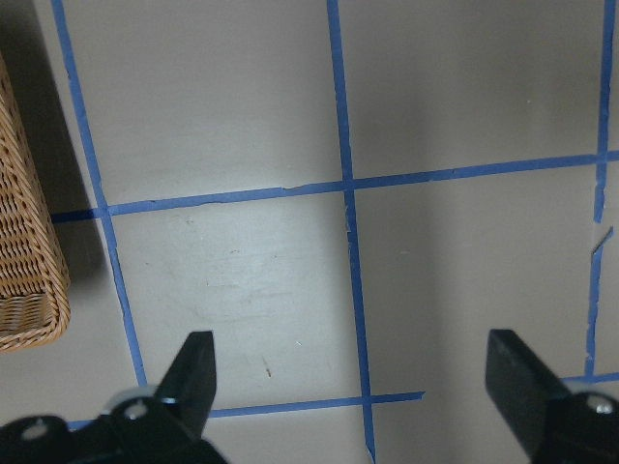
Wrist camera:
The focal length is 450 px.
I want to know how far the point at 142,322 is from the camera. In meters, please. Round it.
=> approx. 0.47m
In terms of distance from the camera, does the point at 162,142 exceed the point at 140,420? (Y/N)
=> Y
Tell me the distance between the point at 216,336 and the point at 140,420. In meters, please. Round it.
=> approx. 0.39m
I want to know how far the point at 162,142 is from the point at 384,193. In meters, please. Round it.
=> approx. 0.21m
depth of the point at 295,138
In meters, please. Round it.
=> approx. 0.42m
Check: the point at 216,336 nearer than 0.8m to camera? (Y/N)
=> Y
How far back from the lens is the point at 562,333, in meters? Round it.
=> approx. 0.47m
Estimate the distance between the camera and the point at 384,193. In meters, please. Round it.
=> approx. 0.43m
